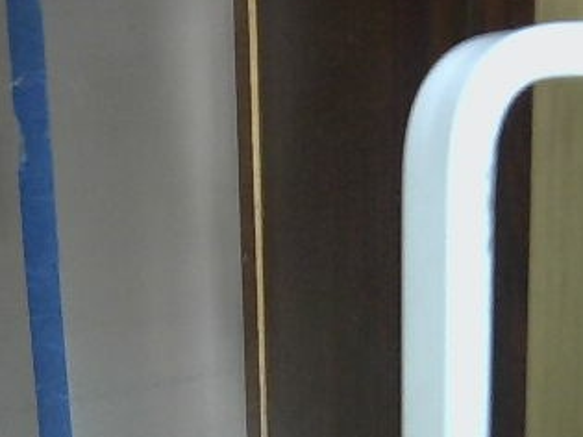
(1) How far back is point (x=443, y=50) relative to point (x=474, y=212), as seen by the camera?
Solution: 5.0 cm
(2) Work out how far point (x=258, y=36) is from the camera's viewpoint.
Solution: 25.7 cm
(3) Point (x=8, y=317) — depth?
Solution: 24.8 cm
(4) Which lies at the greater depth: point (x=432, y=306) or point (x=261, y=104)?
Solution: point (x=261, y=104)
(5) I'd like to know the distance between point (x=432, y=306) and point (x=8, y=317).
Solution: 16.1 cm
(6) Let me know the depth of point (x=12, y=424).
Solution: 25.1 cm
